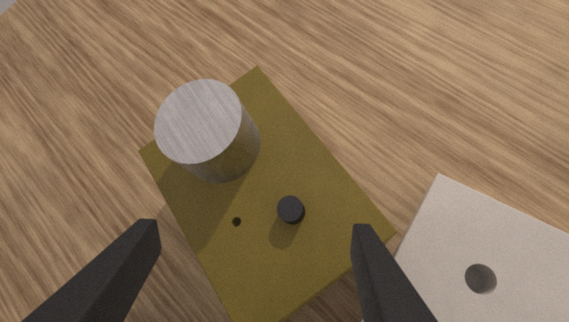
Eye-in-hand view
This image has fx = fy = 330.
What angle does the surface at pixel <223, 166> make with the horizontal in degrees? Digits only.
90
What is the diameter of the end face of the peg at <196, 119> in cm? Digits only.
3.7
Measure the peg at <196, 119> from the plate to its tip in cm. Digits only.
2.9
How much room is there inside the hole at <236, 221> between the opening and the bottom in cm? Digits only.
0.5
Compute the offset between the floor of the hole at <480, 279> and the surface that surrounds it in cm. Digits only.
1.7
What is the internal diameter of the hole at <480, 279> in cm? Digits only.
1.3
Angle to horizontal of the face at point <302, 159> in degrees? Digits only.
0
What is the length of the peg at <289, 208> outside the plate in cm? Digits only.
0.8
